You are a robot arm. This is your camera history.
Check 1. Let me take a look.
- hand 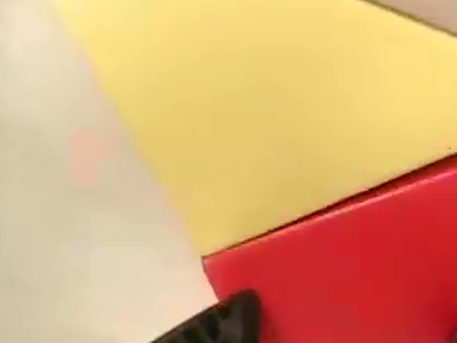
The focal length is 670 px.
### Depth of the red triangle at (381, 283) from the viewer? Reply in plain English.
In camera coordinates, the red triangle at (381, 283) has a depth of 12.1 cm.

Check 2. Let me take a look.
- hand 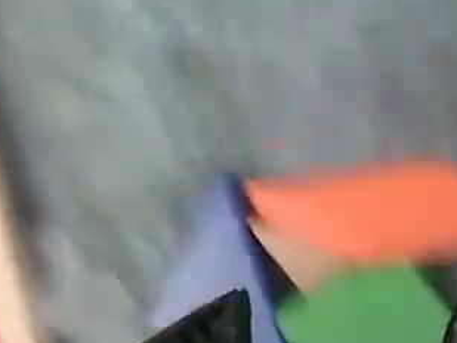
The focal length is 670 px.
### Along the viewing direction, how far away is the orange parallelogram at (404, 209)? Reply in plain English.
The depth at the orange parallelogram at (404, 209) is 15.6 cm.

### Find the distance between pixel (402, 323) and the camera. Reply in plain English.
Pixel (402, 323) sits 16.1 cm from the camera.

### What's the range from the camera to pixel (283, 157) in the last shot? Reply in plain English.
The camera is separated from pixel (283, 157) in the last shot by 17.0 cm.

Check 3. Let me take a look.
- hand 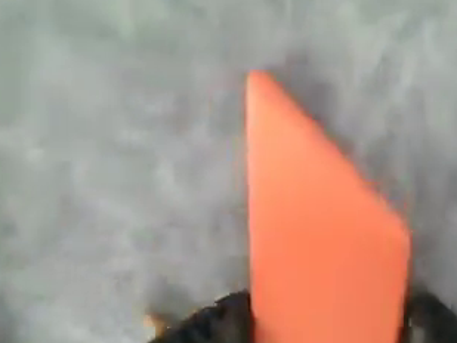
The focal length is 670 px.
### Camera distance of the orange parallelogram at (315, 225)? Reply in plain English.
In camera coordinates, the orange parallelogram at (315, 225) has a depth of 10.4 cm.

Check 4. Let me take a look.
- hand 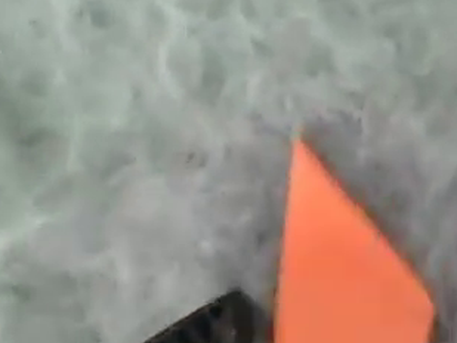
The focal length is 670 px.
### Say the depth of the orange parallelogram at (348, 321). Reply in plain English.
Relative to the camera, the orange parallelogram at (348, 321) sits at a depth of 10.8 cm.

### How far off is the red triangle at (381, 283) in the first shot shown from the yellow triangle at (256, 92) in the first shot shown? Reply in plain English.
Measured point to point, the yellow triangle at (256, 92) in the first shot shown and the red triangle at (381, 283) in the first shot shown are 4.2 cm apart.

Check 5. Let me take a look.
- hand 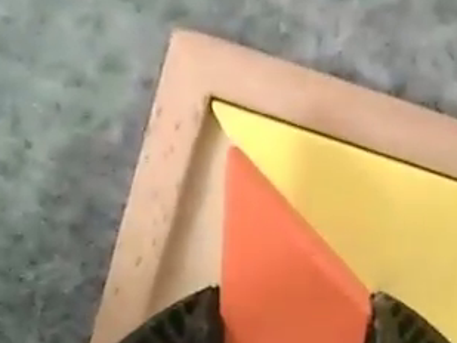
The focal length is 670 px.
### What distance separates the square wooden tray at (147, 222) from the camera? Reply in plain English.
The photo places the square wooden tray at (147, 222) at a depth of 14.6 cm.

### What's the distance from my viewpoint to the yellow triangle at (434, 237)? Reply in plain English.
The z-distance from the camera to the yellow triangle at (434, 237) is 13.7 cm.

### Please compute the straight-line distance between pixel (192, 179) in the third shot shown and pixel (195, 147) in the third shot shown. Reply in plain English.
Straight-line distance, pixel (192, 179) in the third shot shown to pixel (195, 147) in the third shot shown: 0.6 cm.

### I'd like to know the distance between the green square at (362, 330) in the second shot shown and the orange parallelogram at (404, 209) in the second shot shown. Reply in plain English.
Between the green square at (362, 330) in the second shot shown and the orange parallelogram at (404, 209) in the second shot shown, the distance is 3.2 cm.

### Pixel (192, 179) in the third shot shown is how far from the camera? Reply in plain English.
The z-distance from the camera to pixel (192, 179) in the third shot shown is 10.8 cm.

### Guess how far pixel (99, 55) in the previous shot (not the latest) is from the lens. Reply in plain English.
The distance between the camera and pixel (99, 55) in the previous shot (not the latest) comes out to 10.0 cm.

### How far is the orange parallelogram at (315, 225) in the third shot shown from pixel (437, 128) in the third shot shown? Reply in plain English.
The orange parallelogram at (315, 225) in the third shot shown and pixel (437, 128) in the third shot shown sit about 2.4 cm from each other.

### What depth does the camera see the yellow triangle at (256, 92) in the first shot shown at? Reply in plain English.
The distance between the lens and the yellow triangle at (256, 92) in the first shot shown is 11.1 cm.

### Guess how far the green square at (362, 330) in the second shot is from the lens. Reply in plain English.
Measured from the camera, the green square at (362, 330) in the second shot is 16.3 cm away.

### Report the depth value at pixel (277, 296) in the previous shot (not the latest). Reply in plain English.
Measured from the camera, pixel (277, 296) in the previous shot (not the latest) is 11.1 cm away.

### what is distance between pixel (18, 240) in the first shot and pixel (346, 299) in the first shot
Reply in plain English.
Measured point to point, pixel (18, 240) in the first shot and pixel (346, 299) in the first shot are 6.3 cm apart.

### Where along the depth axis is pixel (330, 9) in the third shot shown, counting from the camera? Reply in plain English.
In camera coordinates, pixel (330, 9) in the third shot shown has a depth of 9.6 cm.

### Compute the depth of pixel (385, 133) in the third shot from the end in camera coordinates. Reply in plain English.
From where the picture was taken, pixel (385, 133) in the third shot from the end is about 10.2 cm away.

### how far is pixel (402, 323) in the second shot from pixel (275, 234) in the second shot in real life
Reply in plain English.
The actual distance between pixel (275, 234) in the second shot and pixel (402, 323) in the second shot is close to 3.8 cm.

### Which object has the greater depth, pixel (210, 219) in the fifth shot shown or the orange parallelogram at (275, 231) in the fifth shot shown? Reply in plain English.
Seen from the camera, of pixel (210, 219) in the fifth shot shown and the orange parallelogram at (275, 231) in the fifth shot shown the further one is pixel (210, 219) in the fifth shot shown.

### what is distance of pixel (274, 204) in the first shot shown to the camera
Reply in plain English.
From where the picture was taken, pixel (274, 204) in the first shot shown is about 11.7 cm away.

